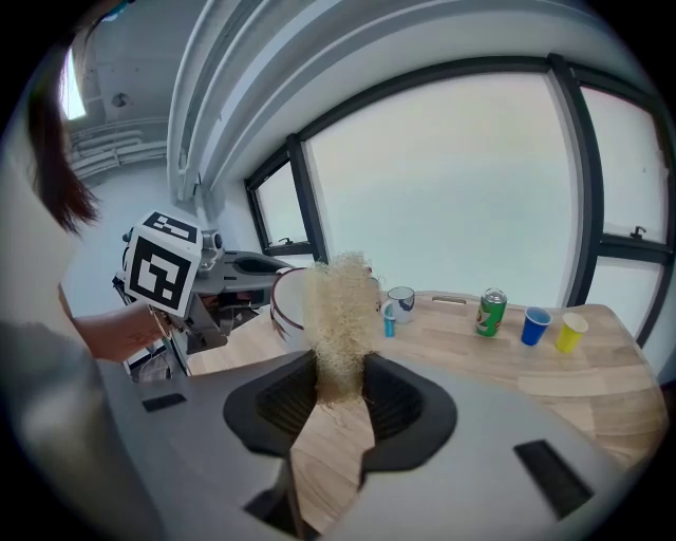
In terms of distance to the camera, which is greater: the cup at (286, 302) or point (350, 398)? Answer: the cup at (286, 302)
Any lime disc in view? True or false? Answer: false
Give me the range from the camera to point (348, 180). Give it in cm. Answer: 95.7 cm
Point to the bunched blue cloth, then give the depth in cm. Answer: This photo doesn't show any bunched blue cloth.
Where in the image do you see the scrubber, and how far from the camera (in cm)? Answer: (340, 313), 10.4 cm
